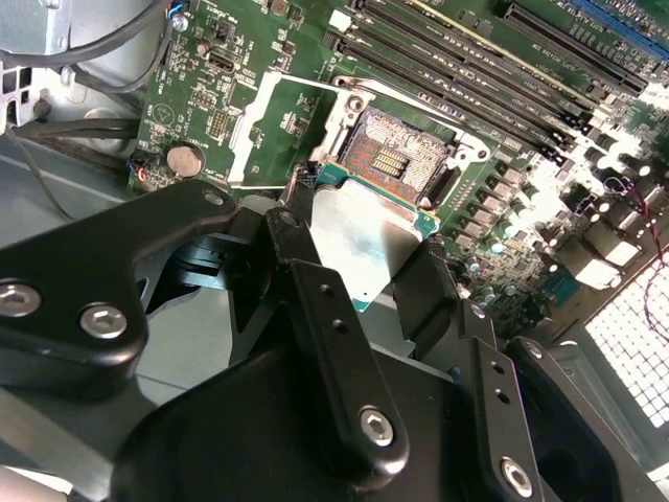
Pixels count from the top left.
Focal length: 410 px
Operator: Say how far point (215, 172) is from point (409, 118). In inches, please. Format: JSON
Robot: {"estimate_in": 4.7}
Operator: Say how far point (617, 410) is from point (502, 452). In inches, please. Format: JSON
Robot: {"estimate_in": 8.4}
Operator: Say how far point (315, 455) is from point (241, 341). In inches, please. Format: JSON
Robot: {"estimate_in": 1.9}
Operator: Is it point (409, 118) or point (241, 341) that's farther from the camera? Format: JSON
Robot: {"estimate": "point (409, 118)"}
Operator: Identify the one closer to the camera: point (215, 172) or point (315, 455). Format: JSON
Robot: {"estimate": "point (315, 455)"}
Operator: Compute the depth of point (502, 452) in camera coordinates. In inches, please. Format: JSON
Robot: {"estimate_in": 2.8}
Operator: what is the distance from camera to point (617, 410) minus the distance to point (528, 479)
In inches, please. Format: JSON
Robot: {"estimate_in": 6.4}
